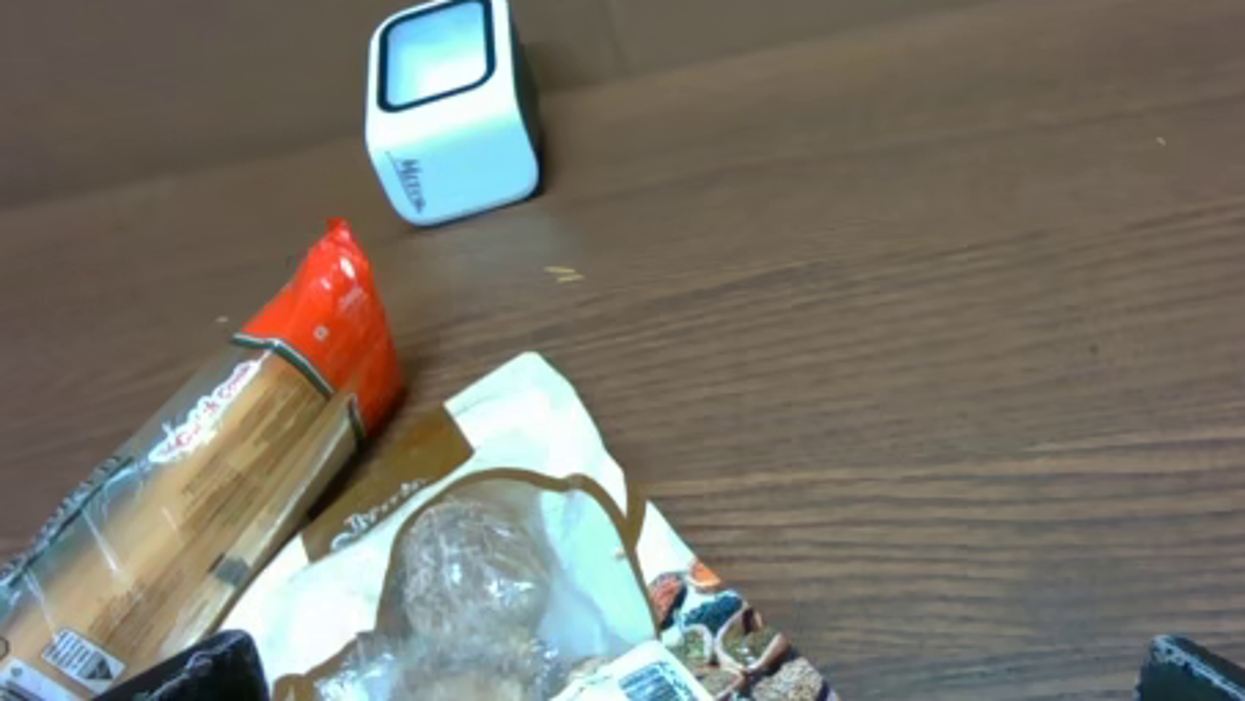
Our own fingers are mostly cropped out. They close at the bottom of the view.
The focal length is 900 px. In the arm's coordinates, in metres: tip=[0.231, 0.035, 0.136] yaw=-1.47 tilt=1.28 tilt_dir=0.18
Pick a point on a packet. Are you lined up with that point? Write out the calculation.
Packet: at (542, 694)
Going straight down, the gripper lands: below the image
Offset right in the image ≈ -0.074 m
Offset up in the image ≈ 0.070 m
Image right, in the arm's axes = (cos(yaw), sin(yaw)) = (cos(-1.47), sin(-1.47)) = (0.101, -0.995)
Image up, in the arm's axes = (-sin(yaw), cos(yaw)) = (0.995, 0.101)
Move = offset right × image right + offset up × image up = -0.074 × (0.101, -0.995) + 0.070 × (0.995, 0.101) = (0.062, 0.081) m
Goal = tip + move = (0.231, 0.035) + (0.062, 0.081) = (0.293, 0.116) m
Length of the move = √(0.062² + 0.081²) = 0.102 m
Lined up (within 0.02 m)? 0.102 ≥ 0.02, so no
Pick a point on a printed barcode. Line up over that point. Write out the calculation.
Printed barcode: at (658, 694)
Going straight down, the gripper lands: below the image
Offset right in the image ≈ -0.041 m
Offset up in the image ≈ 0.064 m
Image right, in the arm's axes = (cos(yaw), sin(yaw)) = (cos(-1.47), sin(-1.47)) = (0.101, -0.995)
Image up, in the arm's axes = (-sin(yaw), cos(yaw)) = (0.995, 0.101)
Move = offset right × image right + offset up × image up = -0.041 × (0.101, -0.995) + 0.064 × (0.995, 0.101) = (0.060, 0.047) m
Goal = tip + move = (0.231, 0.035) + (0.060, 0.047) = (0.291, 0.082) m
Length of the move = √(0.060² + 0.047²) = 0.076 m
Lined up before the move (within 0.02 m)? 0.076 ≥ 0.02, so no
